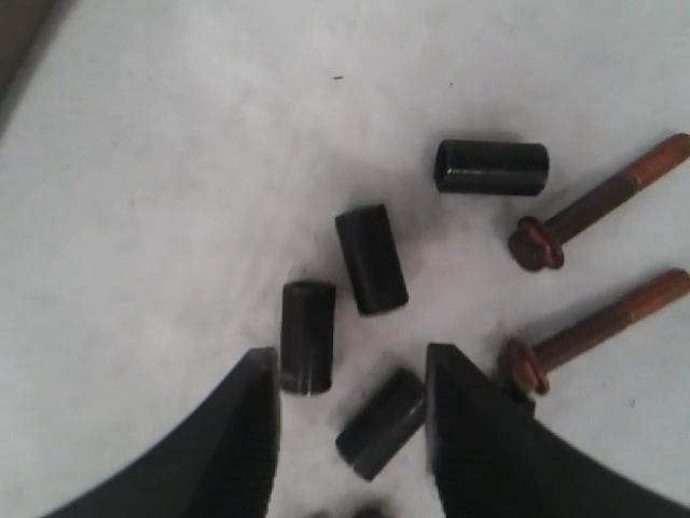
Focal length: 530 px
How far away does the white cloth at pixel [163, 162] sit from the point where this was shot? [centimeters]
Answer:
17.9 cm
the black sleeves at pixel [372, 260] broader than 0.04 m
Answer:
no
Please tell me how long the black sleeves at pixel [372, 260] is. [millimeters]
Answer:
35 mm
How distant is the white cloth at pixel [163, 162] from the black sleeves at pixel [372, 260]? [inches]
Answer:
3.0 in
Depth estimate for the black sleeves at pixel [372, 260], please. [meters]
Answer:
0.173 m
